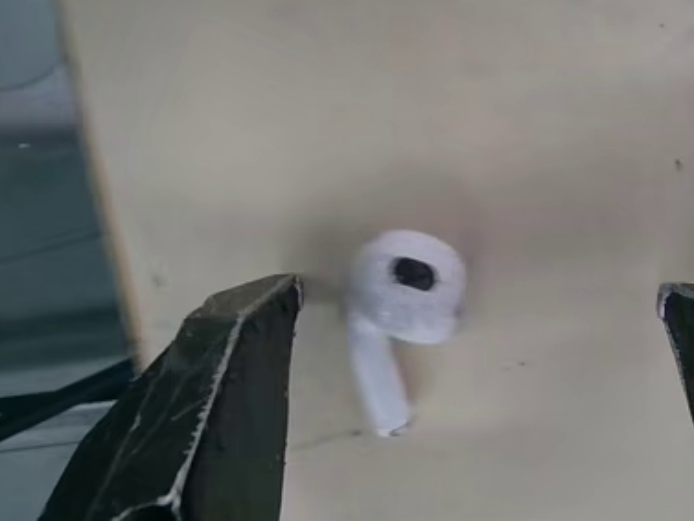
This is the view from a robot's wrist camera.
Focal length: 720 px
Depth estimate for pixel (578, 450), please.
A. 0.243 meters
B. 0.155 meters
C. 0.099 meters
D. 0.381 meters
C

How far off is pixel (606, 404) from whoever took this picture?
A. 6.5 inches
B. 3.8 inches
B

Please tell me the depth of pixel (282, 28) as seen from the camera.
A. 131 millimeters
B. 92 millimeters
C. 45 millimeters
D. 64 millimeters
B

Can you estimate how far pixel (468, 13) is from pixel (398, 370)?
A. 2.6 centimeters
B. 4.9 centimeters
B

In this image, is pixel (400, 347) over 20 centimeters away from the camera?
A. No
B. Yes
A

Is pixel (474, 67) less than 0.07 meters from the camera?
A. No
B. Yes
A

